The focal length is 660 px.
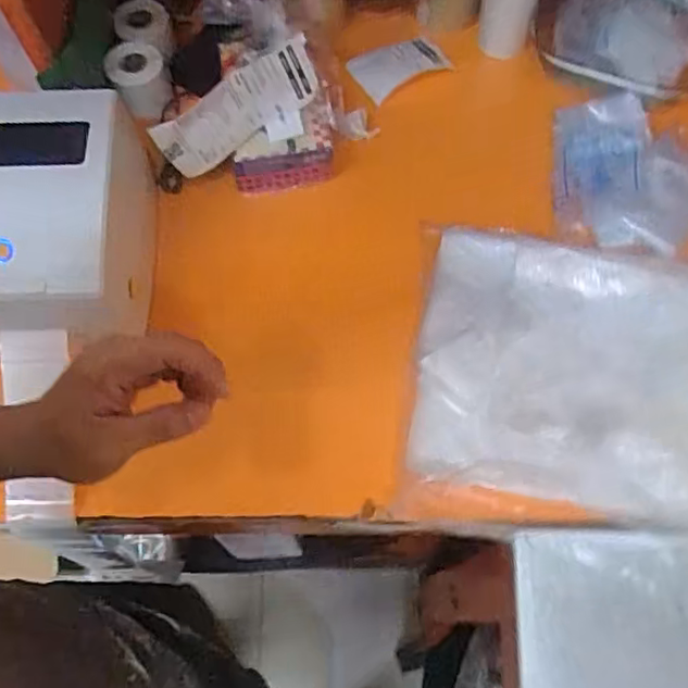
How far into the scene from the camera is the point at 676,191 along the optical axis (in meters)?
0.717

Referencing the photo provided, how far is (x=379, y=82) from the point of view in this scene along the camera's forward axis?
0.869 m

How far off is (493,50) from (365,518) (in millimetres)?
617

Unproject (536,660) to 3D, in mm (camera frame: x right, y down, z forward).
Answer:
(167, 275, 569)

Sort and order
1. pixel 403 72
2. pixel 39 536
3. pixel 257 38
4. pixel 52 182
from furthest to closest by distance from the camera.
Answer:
pixel 403 72
pixel 257 38
pixel 39 536
pixel 52 182

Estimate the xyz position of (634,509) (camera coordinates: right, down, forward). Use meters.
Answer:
(0.267, 0.152, 0.599)

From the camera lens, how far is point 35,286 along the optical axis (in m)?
0.573

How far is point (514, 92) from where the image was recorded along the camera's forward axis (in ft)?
2.664

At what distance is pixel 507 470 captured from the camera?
601 millimetres

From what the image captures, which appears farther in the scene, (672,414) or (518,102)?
(518,102)

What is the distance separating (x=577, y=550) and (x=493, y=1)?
646 mm

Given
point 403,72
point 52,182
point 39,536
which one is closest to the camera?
point 52,182

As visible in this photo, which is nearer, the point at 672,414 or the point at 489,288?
the point at 672,414

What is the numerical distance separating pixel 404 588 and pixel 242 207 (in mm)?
876

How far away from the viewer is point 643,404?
0.636m

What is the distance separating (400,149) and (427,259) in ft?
0.549

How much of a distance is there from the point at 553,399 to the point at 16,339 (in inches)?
20.56

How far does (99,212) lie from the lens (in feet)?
2.035

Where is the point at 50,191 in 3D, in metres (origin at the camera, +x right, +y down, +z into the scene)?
(-0.268, -0.139, 0.610)

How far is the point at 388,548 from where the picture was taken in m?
1.201

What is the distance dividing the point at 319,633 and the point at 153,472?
0.900 metres

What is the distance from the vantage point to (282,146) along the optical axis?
746mm

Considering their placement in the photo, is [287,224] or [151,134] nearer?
[151,134]
